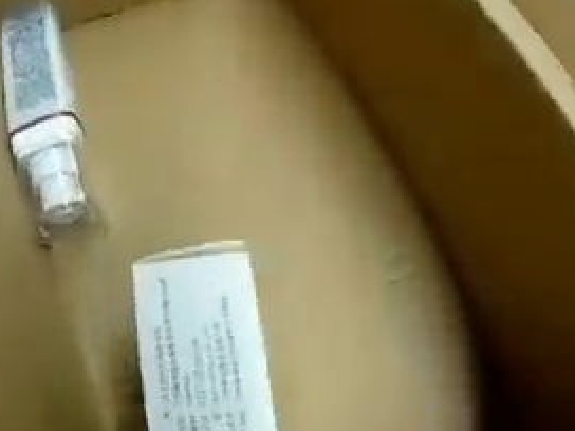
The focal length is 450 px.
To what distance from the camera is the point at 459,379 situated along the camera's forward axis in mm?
155

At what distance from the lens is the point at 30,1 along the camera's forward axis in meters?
0.169

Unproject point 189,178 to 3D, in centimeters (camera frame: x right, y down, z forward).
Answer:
(-3.9, -1.5, 17.3)

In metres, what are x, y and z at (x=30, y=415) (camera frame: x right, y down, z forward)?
(-0.063, 0.049, 0.089)

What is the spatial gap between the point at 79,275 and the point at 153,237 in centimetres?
3.2

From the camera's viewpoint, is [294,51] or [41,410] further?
[294,51]

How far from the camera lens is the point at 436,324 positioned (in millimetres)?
162

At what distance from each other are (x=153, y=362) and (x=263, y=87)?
14.0cm

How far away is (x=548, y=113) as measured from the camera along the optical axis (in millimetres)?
104

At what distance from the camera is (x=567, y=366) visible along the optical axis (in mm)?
116

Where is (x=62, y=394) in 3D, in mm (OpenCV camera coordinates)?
(-67, 53, 114)

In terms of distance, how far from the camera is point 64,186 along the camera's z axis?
0.144 metres

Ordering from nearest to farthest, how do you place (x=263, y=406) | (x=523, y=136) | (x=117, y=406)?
1. (x=263, y=406)
2. (x=523, y=136)
3. (x=117, y=406)

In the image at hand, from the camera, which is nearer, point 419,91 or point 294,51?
point 419,91

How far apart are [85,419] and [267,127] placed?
0.440ft

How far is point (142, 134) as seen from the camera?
178 mm

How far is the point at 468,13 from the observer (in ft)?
0.383

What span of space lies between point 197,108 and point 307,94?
49 millimetres

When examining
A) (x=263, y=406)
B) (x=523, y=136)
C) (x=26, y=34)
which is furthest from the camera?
(x=26, y=34)

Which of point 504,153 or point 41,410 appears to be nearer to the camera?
point 41,410

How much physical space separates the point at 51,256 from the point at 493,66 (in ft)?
0.544

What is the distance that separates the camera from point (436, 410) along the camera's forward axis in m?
0.149

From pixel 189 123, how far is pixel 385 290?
0.345ft
